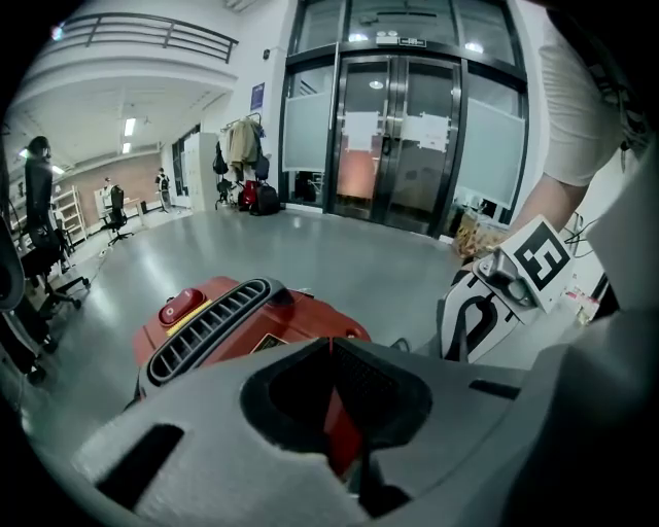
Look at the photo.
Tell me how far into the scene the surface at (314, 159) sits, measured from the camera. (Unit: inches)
86.6 in

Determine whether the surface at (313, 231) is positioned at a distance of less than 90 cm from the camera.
no

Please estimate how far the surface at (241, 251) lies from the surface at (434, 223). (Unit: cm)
232.2 cm

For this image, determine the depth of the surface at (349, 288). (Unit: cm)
88.4 cm

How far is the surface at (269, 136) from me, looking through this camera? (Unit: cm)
200.1 cm

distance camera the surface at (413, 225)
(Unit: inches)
80.2 in

